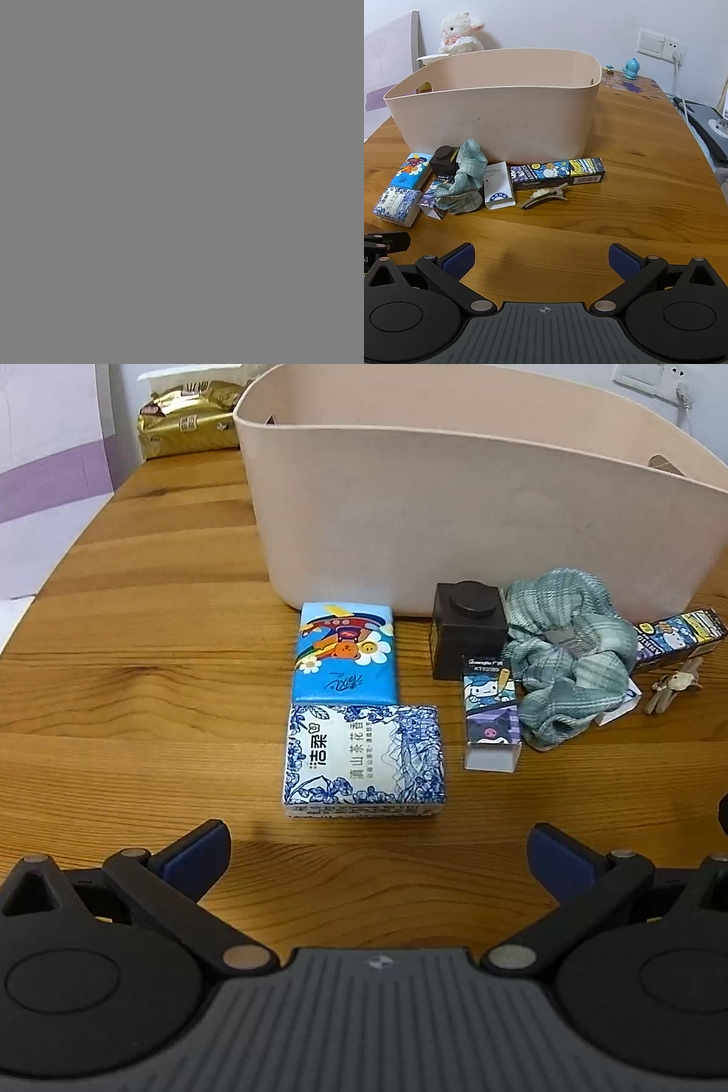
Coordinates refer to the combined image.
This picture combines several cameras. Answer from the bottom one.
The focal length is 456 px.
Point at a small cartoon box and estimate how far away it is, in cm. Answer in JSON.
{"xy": [491, 715], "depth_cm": 19.0}
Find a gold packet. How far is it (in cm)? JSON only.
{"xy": [184, 420], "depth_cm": 38.3}
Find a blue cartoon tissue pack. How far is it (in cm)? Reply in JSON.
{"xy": [345, 655], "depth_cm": 20.8}
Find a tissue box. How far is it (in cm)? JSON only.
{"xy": [190, 376], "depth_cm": 35.9}
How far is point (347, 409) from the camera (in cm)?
29.5
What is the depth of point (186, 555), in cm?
29.3
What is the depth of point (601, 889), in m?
0.08
